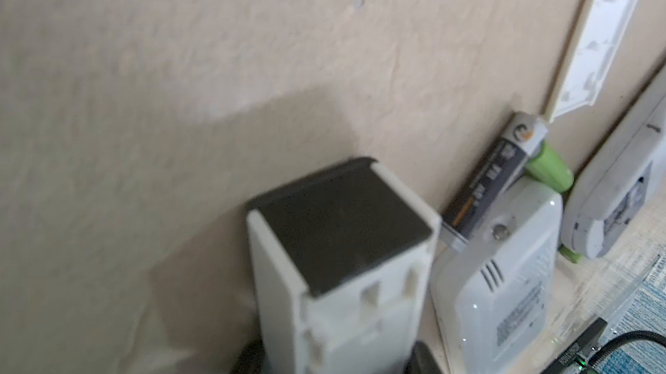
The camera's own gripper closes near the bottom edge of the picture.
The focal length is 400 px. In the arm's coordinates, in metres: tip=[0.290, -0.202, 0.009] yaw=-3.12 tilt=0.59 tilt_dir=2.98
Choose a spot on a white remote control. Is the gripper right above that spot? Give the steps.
White remote control: at (339, 279)
Where the gripper would land: (328, 367)
Error right in the picture ≈ -0.005 m, ignoring height (the point only appears right of the landing spot because of the viewpoint)
Error up in the picture ≈ 0.043 m
Picture right, in the arm's axes = (cos(yaw), sin(yaw)) = (cos(-3.12), sin(-3.12)) = (-1.000, -0.022)
Picture up, in the arm's axes = (-sin(yaw), cos(yaw)) = (0.022, -1.000)
Move = error right · picture right + error up · picture up = -0.005 · (-1.000, -0.022) + 0.043 · (0.022, -1.000) = (0.006, -0.043) m
New position = tip + move = (0.290, -0.202) + (0.006, -0.043) = (0.296, -0.245) m
Length of the move = √(0.006² + (-0.043)²) = 0.043 m
Lined up (within 0.02 m)? 0.043 ≥ 0.02, so no
